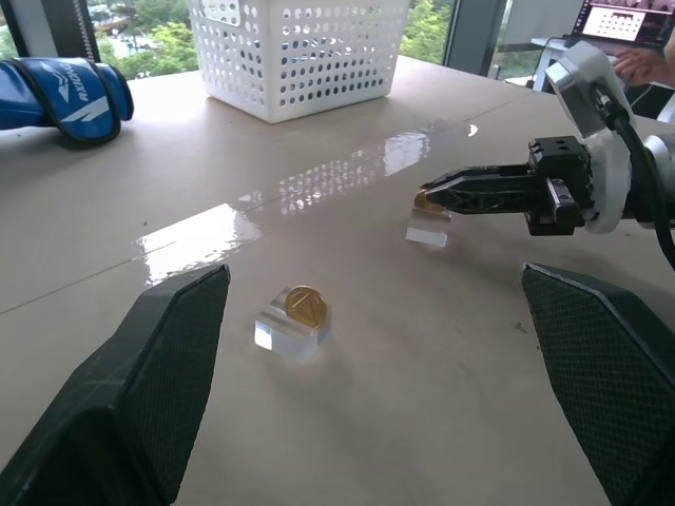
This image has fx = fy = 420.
I want to know how far the spot at [61, 308] is from the camera. Answer in centimeters. Just the number.

23.4

What distance separates the spot at [454, 332] from the white basket at [296, 53] (centimeters)? Just the number.

36.5

Between the spot at [358, 373] and the spot at [551, 337], which is further from where the shot was taken?

spot at [358, 373]

What depth would a depth sensor at the camera report for the spot at [273, 323] (centimeters)? Just the number.

20.4

From the camera, how far is the white basket at [296, 53] (centimeters)? Just the number.

45.4

Estimate the camera's range to the spot at [454, 332]. Answer in centimeters. Just the number.

22.8

